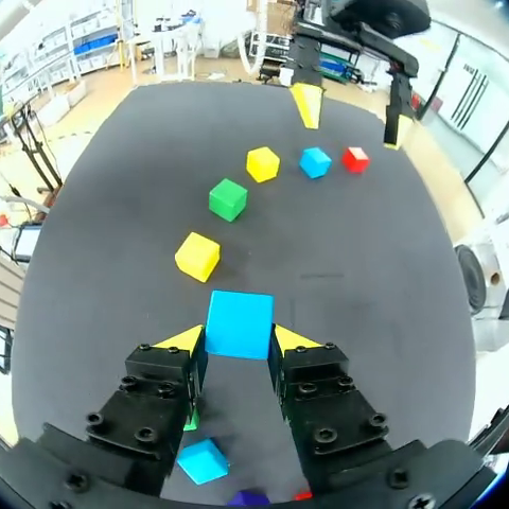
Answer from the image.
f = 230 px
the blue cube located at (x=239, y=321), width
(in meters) Approx. 0.030 meters
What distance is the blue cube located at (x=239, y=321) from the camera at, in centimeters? Approx. 10.0 centimeters
